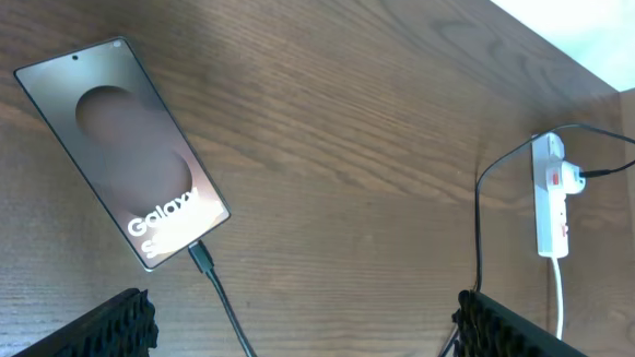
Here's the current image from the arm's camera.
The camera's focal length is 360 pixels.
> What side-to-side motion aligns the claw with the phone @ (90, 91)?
6.3in left
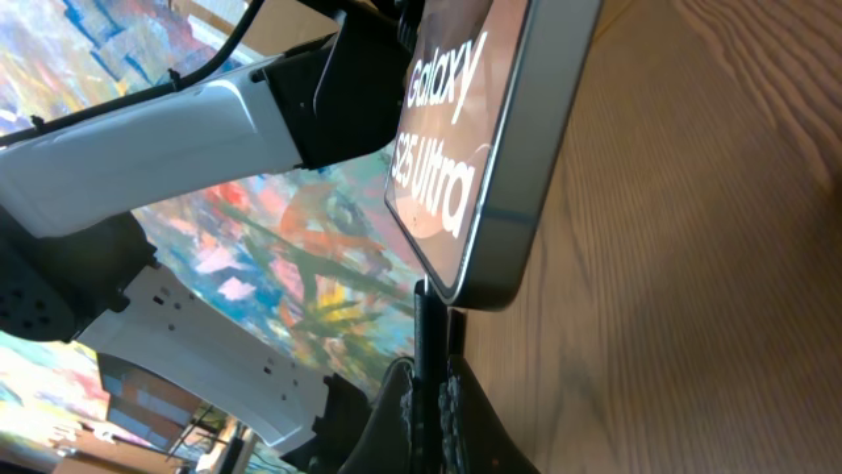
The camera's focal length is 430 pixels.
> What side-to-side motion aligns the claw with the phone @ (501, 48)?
0.4in right
